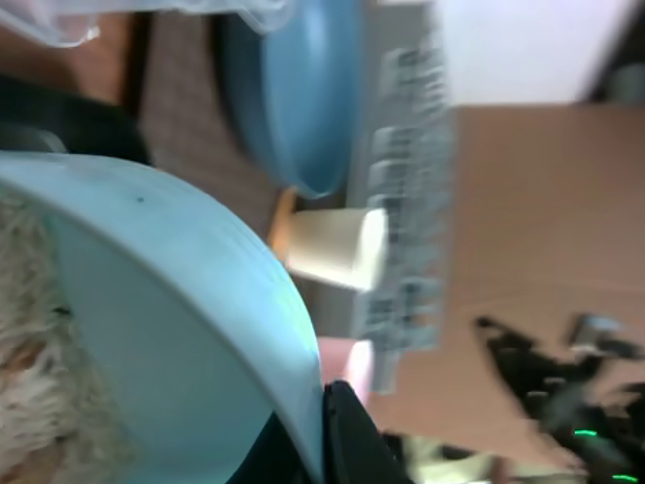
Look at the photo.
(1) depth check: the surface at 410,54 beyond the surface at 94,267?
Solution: yes
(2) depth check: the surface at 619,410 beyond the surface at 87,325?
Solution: yes
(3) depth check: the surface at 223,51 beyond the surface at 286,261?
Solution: no
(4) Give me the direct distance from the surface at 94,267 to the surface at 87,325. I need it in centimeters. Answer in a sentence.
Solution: distance from the surface at 94,267 to the surface at 87,325 is roughly 1.9 centimeters
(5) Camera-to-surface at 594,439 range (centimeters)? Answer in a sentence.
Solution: The surface at 594,439 appears at a camera distance of 45.2 centimeters.
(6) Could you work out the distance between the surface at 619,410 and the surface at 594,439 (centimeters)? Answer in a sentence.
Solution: The distance of the surface at 619,410 from the surface at 594,439 is about 3.9 centimeters.
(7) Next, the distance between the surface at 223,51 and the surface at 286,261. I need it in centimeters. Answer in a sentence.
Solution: The distance of the surface at 223,51 from the surface at 286,261 is about 19.1 centimeters.
